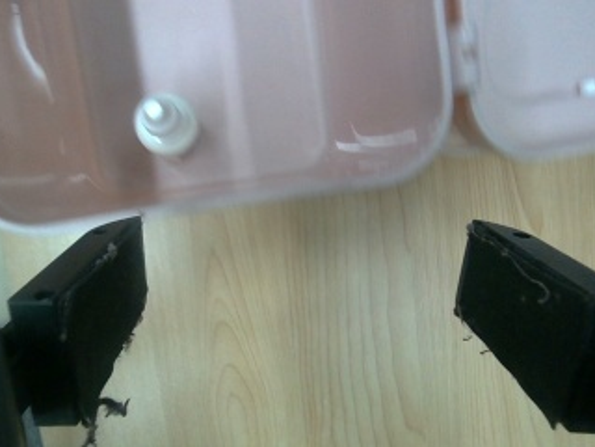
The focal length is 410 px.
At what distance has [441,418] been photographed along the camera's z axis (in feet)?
0.98

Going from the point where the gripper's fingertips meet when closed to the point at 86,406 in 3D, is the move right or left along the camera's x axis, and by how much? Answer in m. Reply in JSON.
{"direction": "left", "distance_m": 0.035}

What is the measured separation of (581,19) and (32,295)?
1.141 ft

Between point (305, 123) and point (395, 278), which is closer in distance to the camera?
point (305, 123)

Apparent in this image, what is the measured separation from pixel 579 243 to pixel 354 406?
0.20 m

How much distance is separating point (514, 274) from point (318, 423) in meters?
0.24

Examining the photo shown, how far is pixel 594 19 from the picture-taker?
282 mm

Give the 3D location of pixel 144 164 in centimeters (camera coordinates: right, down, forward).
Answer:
(-9.3, -3.5, 23.7)

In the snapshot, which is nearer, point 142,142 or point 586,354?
point 586,354

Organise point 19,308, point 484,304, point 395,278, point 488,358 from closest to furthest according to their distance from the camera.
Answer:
point 19,308 < point 484,304 < point 395,278 < point 488,358

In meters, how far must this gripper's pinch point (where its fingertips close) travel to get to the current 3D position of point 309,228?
0.15

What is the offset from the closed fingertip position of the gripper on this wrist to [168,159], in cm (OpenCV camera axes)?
(-7.7, -4.5, 12.7)

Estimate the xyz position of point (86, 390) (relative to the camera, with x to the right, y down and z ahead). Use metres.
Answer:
(-0.037, 0.029, 0.067)

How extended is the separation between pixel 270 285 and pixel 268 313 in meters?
0.02

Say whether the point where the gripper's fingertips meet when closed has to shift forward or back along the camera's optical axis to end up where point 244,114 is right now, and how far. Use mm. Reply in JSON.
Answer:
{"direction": "forward", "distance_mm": 131}

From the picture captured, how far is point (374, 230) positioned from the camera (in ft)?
0.89

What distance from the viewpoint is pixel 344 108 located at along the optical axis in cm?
24.9

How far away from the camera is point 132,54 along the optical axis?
0.23 metres

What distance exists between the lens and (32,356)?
0.06m

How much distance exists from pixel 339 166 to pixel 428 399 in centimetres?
17.8

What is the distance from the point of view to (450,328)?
291mm

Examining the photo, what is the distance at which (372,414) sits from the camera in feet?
0.95

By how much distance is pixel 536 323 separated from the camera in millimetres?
78

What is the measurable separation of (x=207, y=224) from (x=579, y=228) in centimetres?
25.8

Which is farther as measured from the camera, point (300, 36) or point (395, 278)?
point (395, 278)

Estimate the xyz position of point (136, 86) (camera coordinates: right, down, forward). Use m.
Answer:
(-0.095, -0.081, 0.231)

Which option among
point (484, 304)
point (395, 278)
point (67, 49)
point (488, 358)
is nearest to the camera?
point (484, 304)
